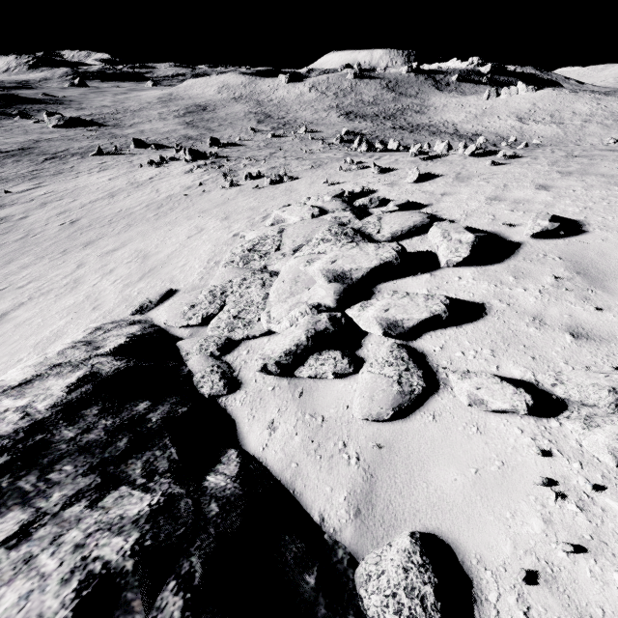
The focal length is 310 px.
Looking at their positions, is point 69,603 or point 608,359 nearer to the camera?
point 69,603

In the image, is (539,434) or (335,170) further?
(335,170)

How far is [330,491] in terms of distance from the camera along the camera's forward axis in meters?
2.82

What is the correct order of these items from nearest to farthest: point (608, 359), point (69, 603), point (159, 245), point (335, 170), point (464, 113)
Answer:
point (69, 603)
point (608, 359)
point (159, 245)
point (335, 170)
point (464, 113)

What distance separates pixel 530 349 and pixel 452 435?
1389 millimetres

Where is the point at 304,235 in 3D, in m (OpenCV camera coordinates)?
(-0.10, -1.69, 7.07)

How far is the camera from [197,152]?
29875 mm

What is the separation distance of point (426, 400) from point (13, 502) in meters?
3.74

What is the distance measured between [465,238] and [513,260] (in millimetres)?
769

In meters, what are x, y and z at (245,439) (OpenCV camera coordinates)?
(-0.72, 1.50, 3.54)

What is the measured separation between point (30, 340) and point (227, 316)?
5762mm

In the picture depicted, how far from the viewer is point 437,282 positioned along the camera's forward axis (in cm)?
479

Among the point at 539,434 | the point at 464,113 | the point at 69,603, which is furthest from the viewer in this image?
the point at 464,113

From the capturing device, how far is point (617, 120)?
49062mm

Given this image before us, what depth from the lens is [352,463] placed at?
2967 mm

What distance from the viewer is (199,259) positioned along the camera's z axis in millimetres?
8680

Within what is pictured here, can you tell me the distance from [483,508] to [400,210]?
665 centimetres

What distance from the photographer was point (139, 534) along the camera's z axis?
2.23 meters

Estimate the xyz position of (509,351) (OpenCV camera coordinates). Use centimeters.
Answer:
(222, 46, 342)

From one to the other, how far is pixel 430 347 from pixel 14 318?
10.7 meters

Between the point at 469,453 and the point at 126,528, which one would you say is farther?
the point at 469,453

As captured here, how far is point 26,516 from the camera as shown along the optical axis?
2381 mm

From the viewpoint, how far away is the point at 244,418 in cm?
379
